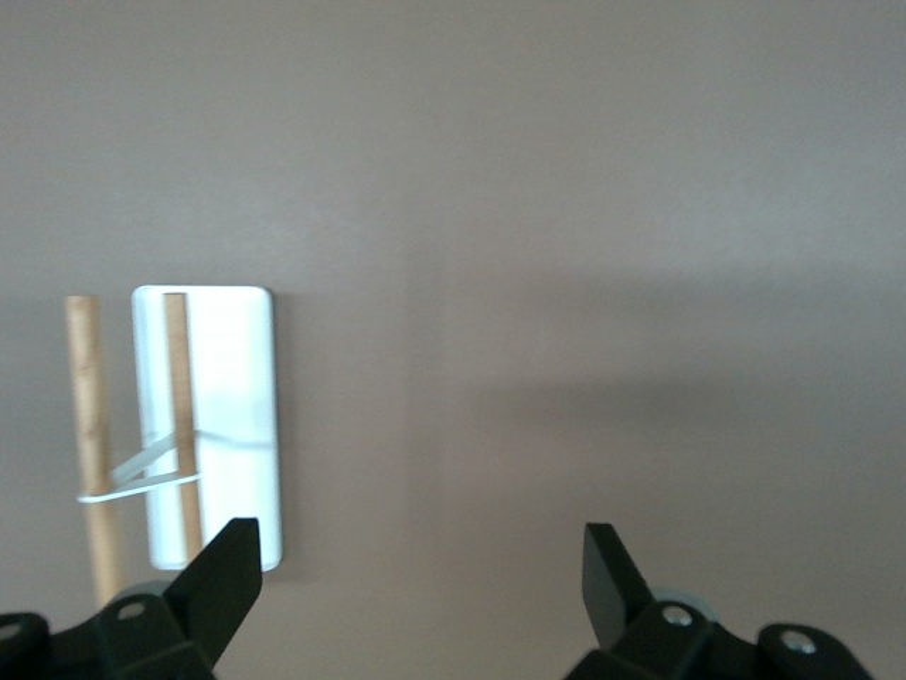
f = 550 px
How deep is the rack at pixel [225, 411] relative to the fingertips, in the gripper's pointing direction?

roughly 28.3 cm

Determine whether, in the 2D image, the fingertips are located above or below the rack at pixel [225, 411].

below

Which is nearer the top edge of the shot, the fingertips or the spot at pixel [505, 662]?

the fingertips

